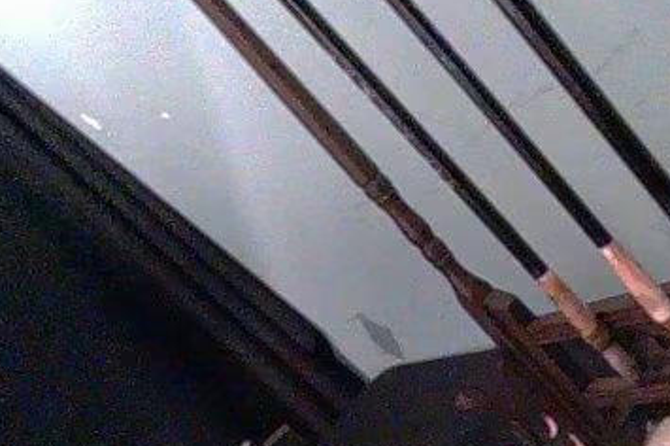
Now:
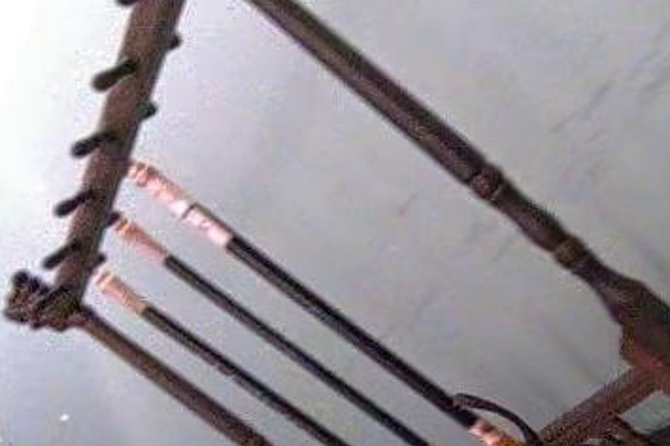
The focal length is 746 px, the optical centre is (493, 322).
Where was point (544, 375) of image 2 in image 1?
out of view
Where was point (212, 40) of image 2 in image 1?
out of view
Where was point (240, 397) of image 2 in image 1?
[357, 130]
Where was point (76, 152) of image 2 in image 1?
out of view
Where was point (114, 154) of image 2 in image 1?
out of view
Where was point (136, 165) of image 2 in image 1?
out of view
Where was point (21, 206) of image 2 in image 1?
out of view
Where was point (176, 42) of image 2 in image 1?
out of view
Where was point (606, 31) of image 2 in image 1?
out of view
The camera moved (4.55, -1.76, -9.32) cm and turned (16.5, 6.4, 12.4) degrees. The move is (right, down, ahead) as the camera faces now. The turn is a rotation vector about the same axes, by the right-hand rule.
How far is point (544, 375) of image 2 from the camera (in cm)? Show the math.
Match in image 1: out of view, so can't triangulate
Depth ~ 49.8 cm
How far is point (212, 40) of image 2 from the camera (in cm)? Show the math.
Match in image 1: out of view, so can't triangulate
Depth ~ 40.2 cm
